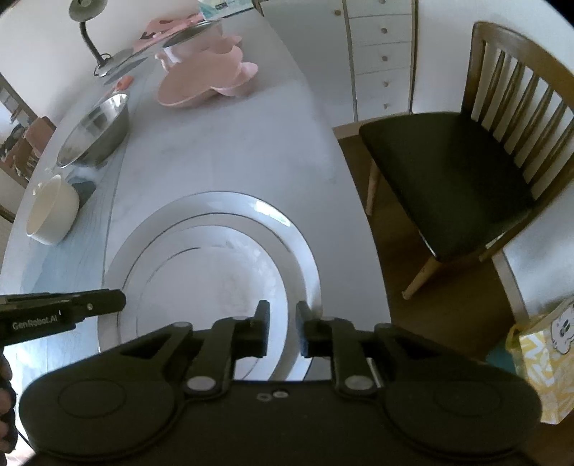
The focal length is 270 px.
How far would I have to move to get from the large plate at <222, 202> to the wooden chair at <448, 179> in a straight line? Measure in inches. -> 22.4
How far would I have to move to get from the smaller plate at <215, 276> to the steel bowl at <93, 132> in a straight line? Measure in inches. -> 18.8
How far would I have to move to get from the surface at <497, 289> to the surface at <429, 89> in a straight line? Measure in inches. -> 34.7
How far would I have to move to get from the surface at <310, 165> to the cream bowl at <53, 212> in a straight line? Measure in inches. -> 14.2
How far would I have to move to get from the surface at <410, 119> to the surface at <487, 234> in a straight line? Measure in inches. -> 15.5
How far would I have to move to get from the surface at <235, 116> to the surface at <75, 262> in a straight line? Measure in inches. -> 12.0
